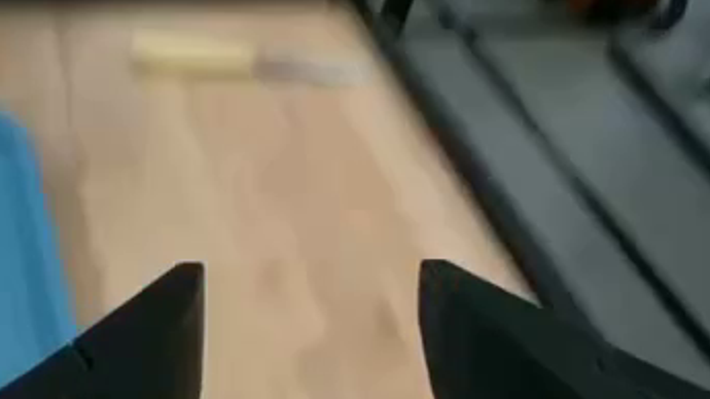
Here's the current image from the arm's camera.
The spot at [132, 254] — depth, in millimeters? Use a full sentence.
Along the camera's viewing axis, the spot at [132, 254] is 418 millimeters out.
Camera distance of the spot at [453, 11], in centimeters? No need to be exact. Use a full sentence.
The z-distance from the camera to the spot at [453, 11] is 245 centimeters.
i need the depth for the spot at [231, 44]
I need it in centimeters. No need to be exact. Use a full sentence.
In this image, the depth of the spot at [231, 44] is roughly 59 centimeters.
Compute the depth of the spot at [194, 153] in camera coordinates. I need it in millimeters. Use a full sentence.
The range from the camera to the spot at [194, 153] is 492 millimeters.
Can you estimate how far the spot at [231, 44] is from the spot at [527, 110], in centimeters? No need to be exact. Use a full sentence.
The estimated distance from the spot at [231, 44] to the spot at [527, 110] is 172 centimeters.
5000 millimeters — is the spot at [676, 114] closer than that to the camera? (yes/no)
Yes
